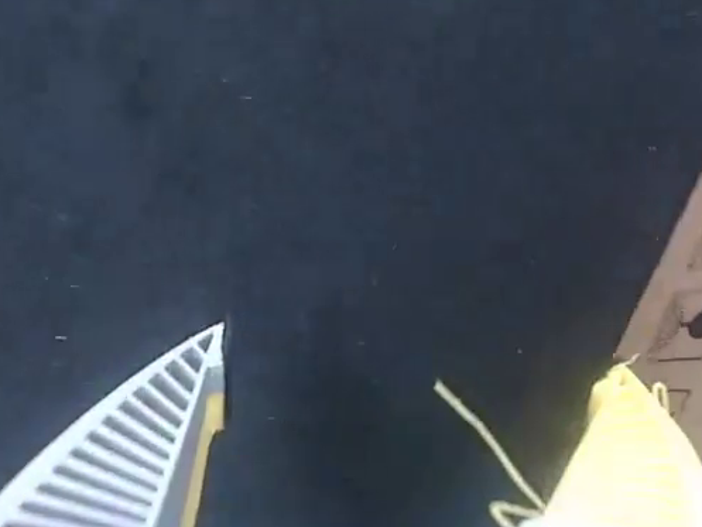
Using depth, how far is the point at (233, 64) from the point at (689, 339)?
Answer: The distance is about 14.7 centimeters.
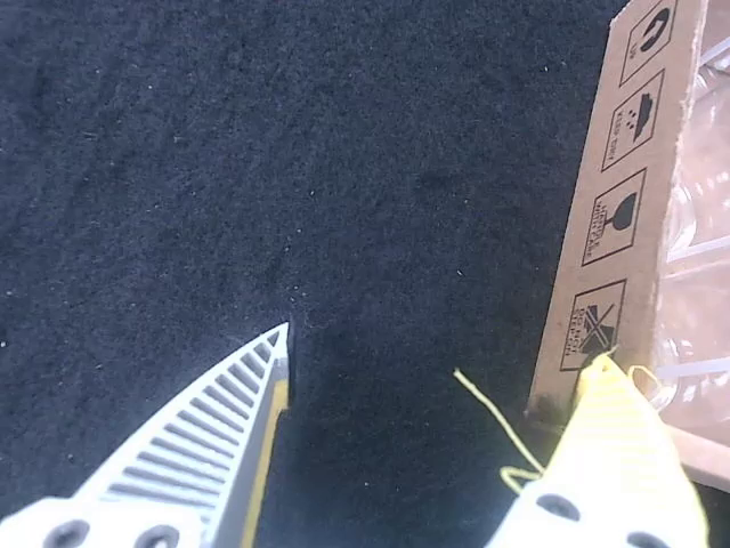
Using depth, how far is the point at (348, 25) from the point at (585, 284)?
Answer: The distance is about 11.5 centimeters.
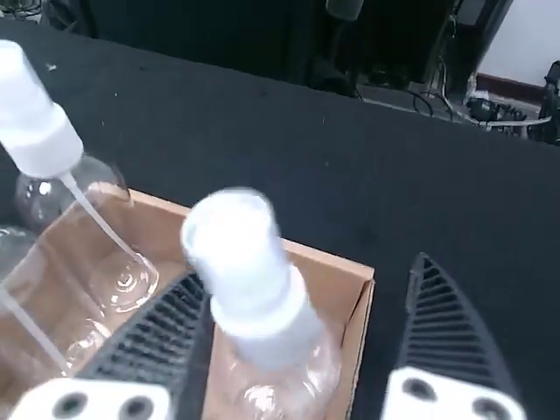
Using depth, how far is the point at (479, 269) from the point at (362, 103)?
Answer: The distance is about 16.2 centimeters.
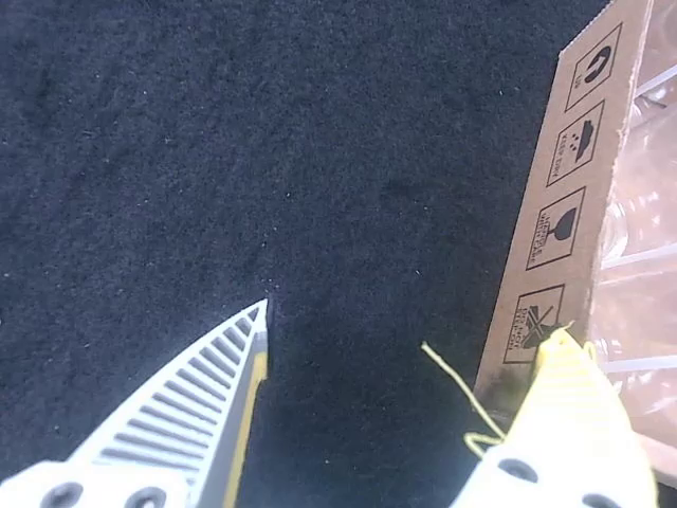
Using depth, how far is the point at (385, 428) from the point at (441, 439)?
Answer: The distance is about 1.9 centimeters.
